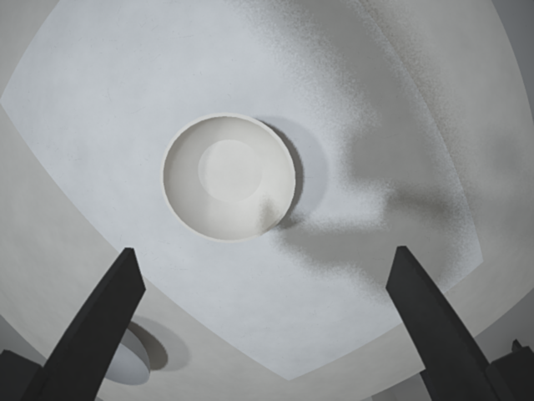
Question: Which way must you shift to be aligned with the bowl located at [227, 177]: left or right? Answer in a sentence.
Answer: To reach the bowl located at [227, 177], the hand has to go left.

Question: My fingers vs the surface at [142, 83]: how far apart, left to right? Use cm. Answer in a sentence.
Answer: Measured left/right from the fingertips, the surface at [142, 83] sits 11cm left.

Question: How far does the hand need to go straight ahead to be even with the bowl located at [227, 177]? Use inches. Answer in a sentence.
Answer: The bowl located at [227, 177] lies ahead of the gripper tips, along the gripper axis, by 6in.

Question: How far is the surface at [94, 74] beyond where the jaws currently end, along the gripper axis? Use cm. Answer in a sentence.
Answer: In the pointing direction, the distance still to close between the jaws and the surface at [94, 74] is 17cm.

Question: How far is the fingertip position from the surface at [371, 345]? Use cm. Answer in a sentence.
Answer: The gap from the gripper tips to the surface at [371, 345] is around 37cm.

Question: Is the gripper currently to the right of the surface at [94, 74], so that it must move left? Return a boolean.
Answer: true

